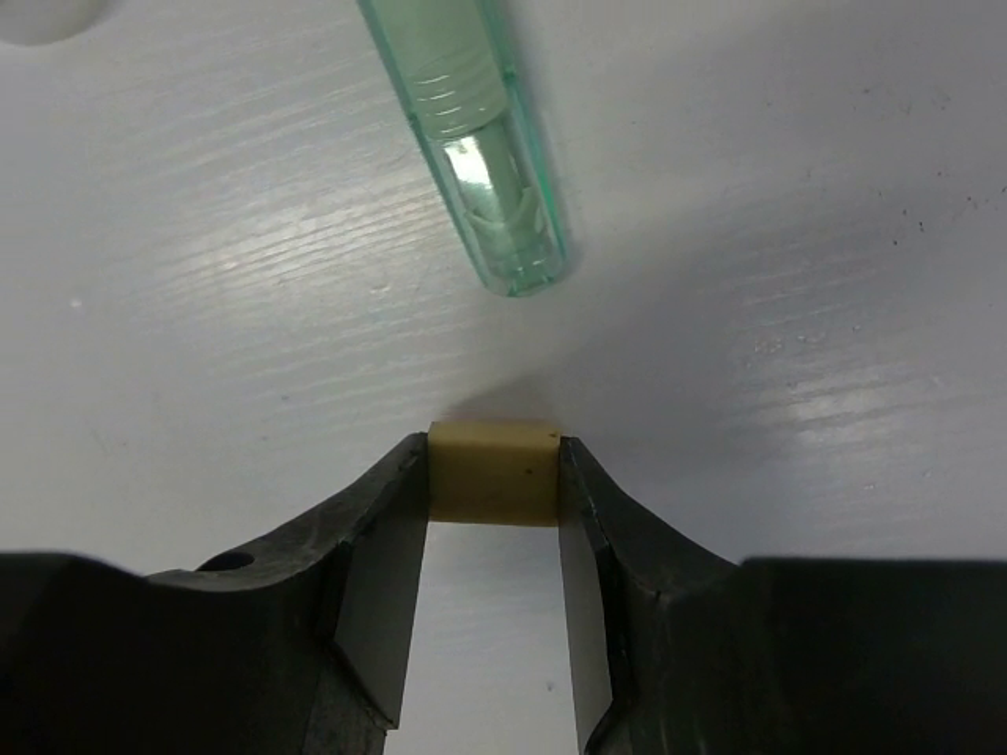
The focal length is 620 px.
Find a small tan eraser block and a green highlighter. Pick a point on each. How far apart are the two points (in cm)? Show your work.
Small tan eraser block: pixel (494, 471), depth ≈ 14.2 cm
Green highlighter: pixel (446, 54), depth ≈ 12.3 cm
Gap across the image ≈ 8.7 cm
Depth gap = 14.2 − 12.3 = 1.9 cm
Distance = √(gap across the image² + depth gap²) = √(8.7² + 1.9²) = 8.9 cm
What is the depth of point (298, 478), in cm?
16.8
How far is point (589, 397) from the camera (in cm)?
15.3
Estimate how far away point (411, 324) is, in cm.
15.2
